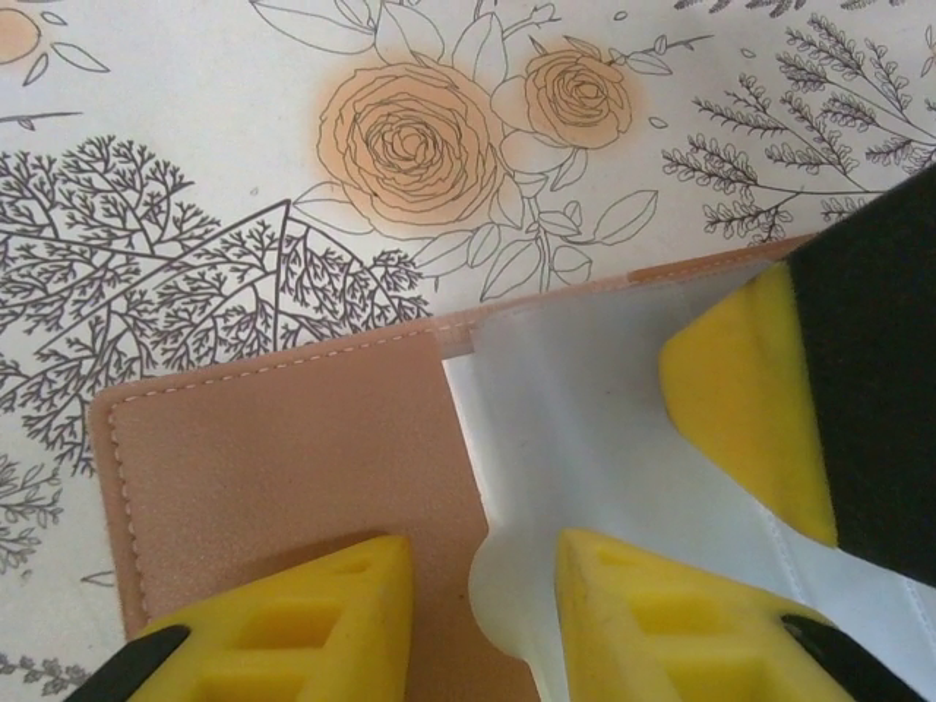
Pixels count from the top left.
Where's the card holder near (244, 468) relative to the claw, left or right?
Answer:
Left
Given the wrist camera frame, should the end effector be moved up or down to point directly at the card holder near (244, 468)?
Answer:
Up
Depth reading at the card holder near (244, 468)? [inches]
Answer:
~3.8 inches
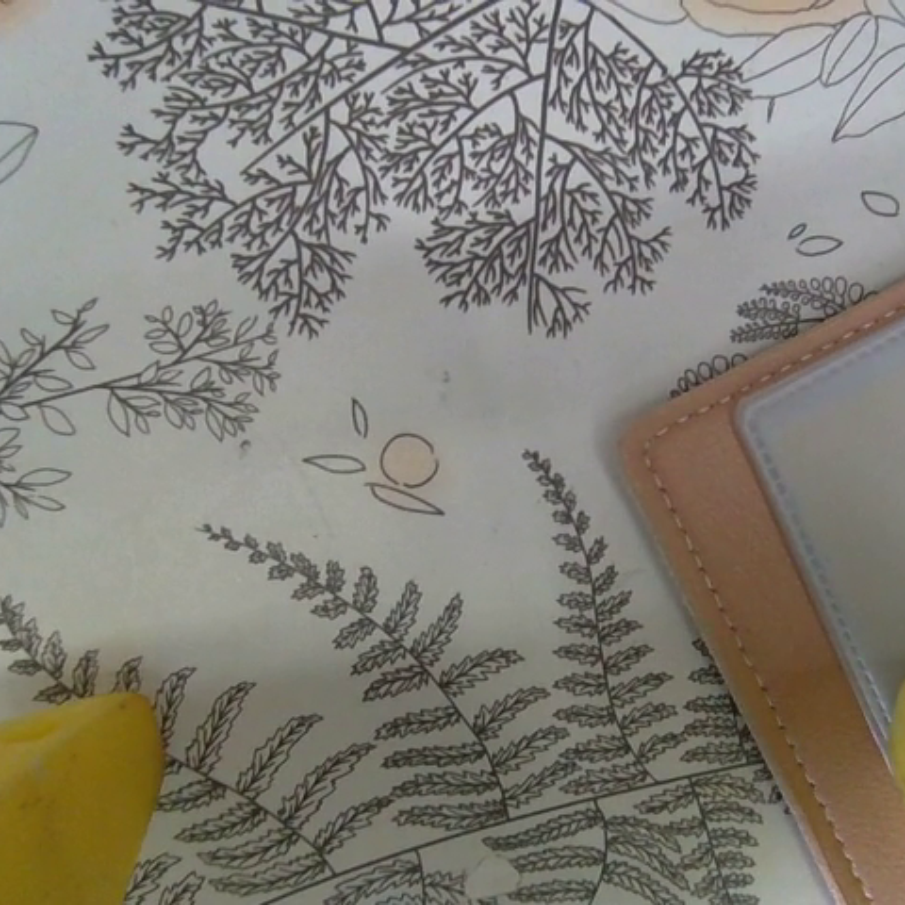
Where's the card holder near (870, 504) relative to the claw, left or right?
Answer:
Right
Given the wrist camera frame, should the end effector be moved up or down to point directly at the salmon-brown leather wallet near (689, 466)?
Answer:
Up
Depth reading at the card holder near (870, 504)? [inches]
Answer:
~3.9 inches
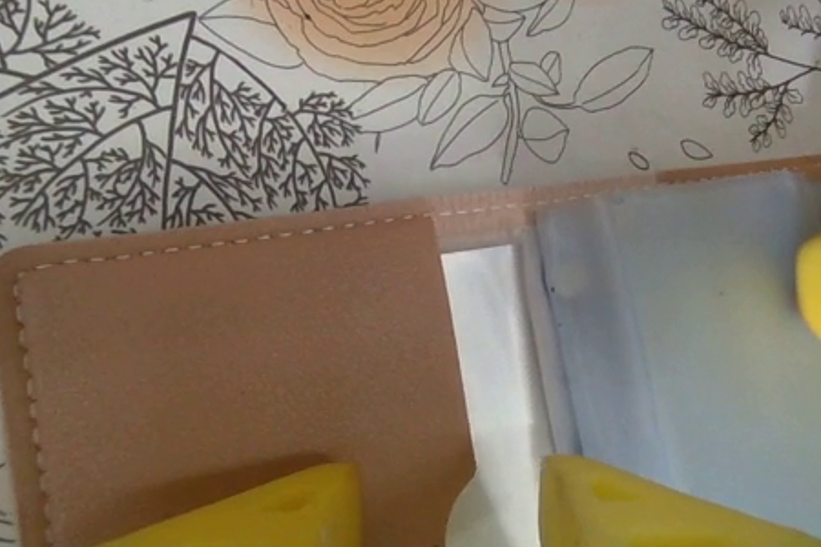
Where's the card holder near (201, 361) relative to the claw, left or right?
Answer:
Left
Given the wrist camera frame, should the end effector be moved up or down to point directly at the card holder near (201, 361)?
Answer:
Up
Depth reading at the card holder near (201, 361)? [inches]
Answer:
~3.7 inches
